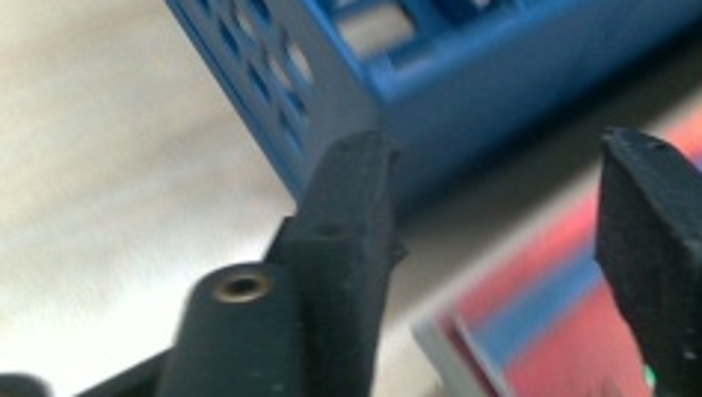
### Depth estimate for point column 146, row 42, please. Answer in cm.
22.1 centimetres

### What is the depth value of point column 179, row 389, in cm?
5.9 centimetres

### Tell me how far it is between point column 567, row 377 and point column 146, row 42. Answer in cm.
17.2 centimetres

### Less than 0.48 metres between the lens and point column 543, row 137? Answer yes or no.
yes

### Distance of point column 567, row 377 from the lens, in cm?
11.7 centimetres

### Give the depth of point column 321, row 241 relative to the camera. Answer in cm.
7.3 centimetres

